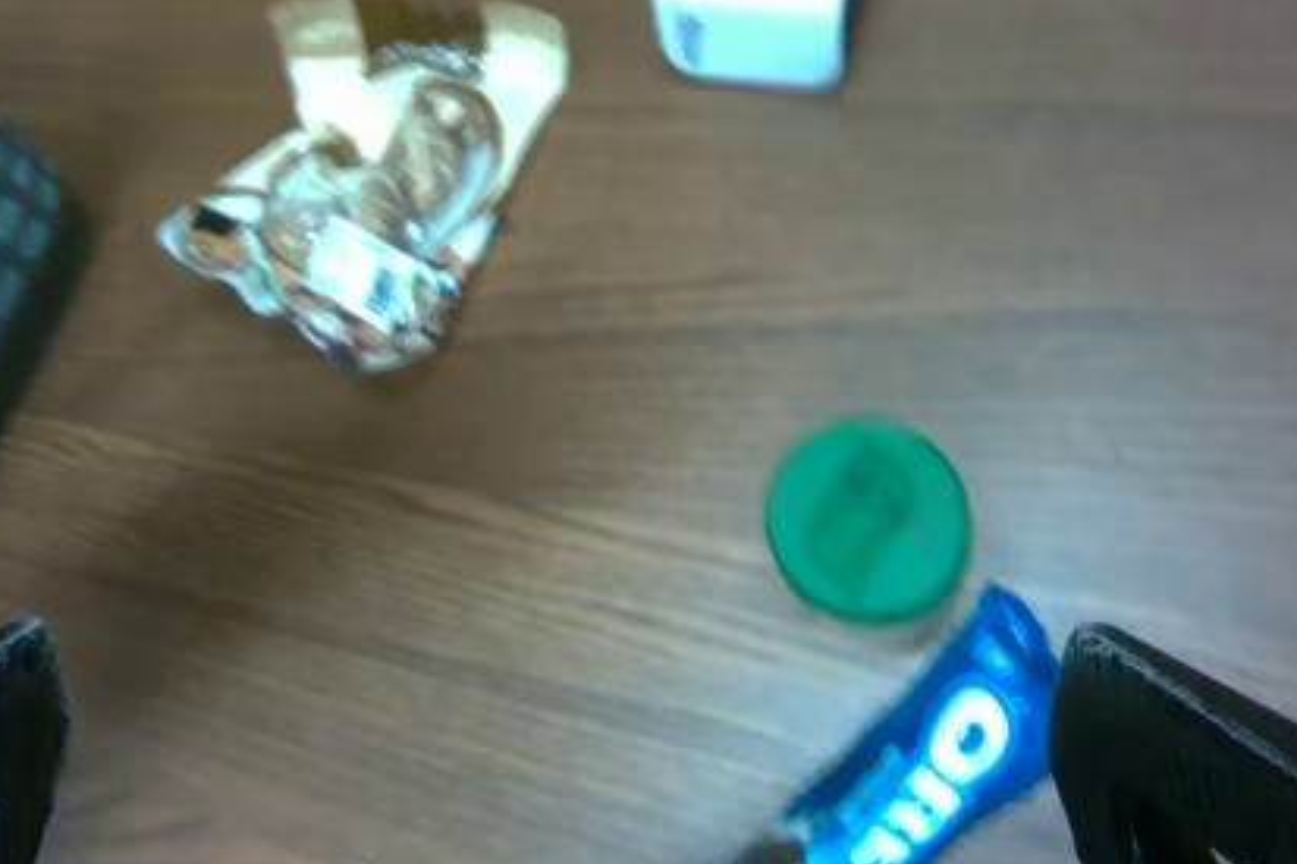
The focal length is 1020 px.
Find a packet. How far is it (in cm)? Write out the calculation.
Position in the image: (343, 227)
Opposite edges: (285, 315), (446, 2)
Size in pixels = √((446 − 285)² + (315 − 2)²) = 352 px
Actual size ≈ 18.4 cm
Depth = focal length × actual size / size in pixels = 1020 × 18.4 / 352 = 53.3 cm
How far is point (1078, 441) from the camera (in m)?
0.395
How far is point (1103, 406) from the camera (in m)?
0.397
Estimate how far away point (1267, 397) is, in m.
0.380
